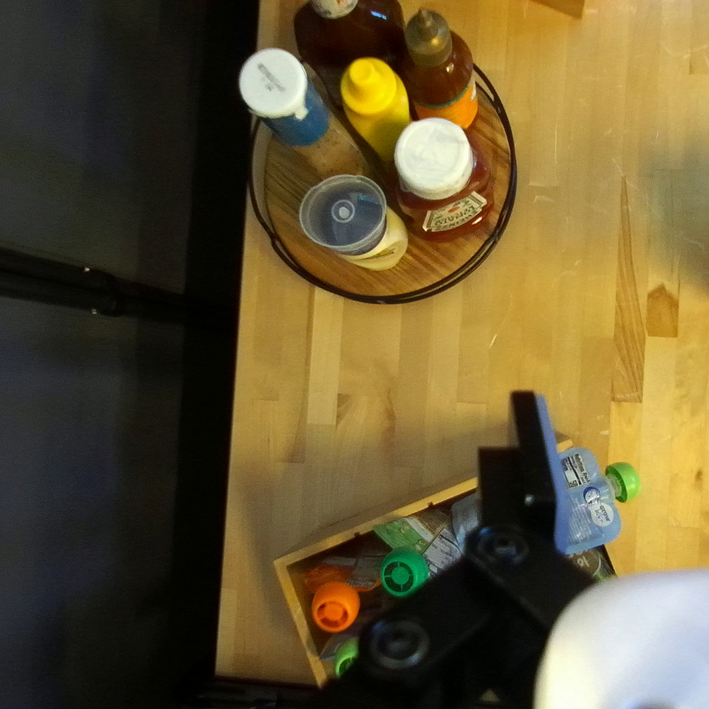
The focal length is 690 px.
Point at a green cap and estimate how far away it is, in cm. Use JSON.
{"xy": [404, 567], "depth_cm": 49.1}
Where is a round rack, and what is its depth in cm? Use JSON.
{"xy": [435, 264], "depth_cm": 62.4}
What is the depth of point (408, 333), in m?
0.649
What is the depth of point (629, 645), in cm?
7.3
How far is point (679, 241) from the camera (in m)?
0.629
